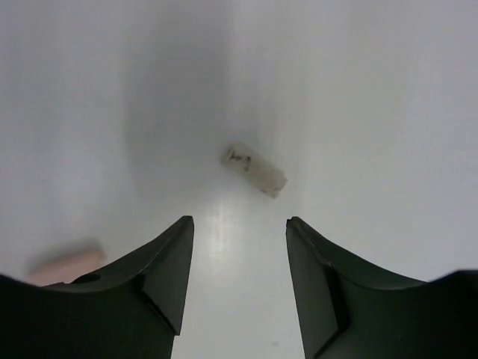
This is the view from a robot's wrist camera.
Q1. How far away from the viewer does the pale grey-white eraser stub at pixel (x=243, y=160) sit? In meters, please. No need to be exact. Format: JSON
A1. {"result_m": 0.24}

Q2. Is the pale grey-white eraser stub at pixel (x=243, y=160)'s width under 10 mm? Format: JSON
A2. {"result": false}

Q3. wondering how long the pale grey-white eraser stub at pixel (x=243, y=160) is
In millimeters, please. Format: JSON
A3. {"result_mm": 55}

